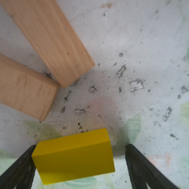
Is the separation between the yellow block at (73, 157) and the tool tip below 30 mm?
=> Yes.
